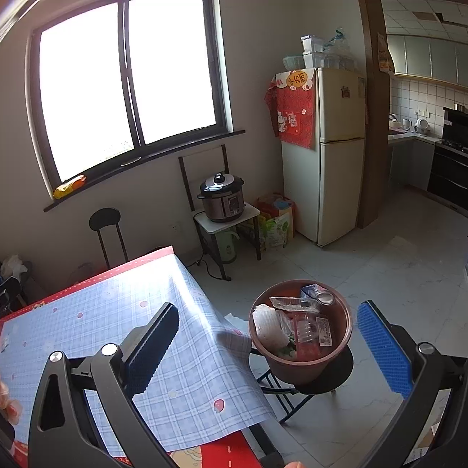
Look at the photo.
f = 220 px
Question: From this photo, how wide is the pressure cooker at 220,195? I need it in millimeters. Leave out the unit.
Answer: 291

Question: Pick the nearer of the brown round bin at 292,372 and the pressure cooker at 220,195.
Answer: brown round bin

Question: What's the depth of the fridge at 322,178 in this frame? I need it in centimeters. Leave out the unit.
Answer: 144.7

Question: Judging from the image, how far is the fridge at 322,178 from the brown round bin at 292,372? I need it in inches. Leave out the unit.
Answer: 49.9

